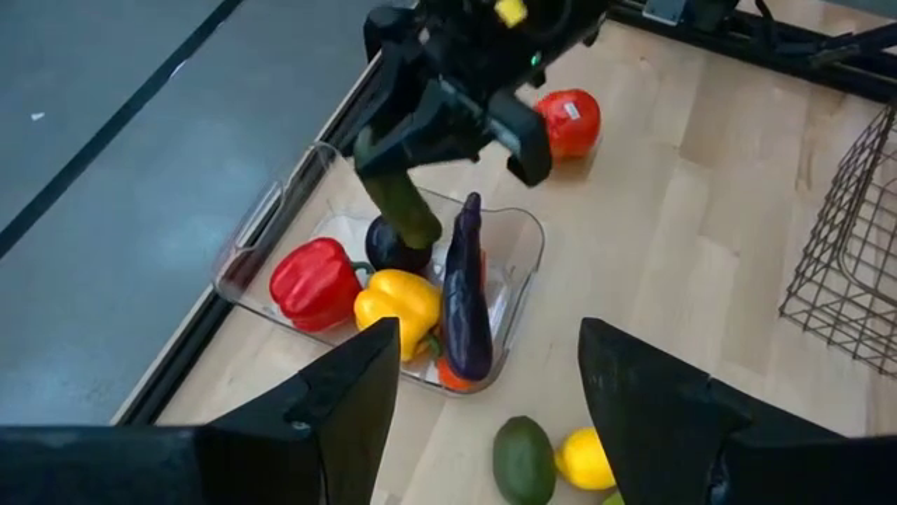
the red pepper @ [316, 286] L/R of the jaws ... left
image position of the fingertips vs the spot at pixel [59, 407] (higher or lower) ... higher
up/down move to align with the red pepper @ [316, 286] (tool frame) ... down: 11.0 centimeters
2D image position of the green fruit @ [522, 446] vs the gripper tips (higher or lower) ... lower
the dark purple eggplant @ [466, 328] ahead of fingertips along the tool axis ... 23.6 centimeters
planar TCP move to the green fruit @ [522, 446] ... right: 4.7 centimeters and down: 21.9 centimeters
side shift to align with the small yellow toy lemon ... right: 9.5 centimeters
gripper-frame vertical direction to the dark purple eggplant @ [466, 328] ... down
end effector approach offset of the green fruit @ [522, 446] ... 20.2 centimeters
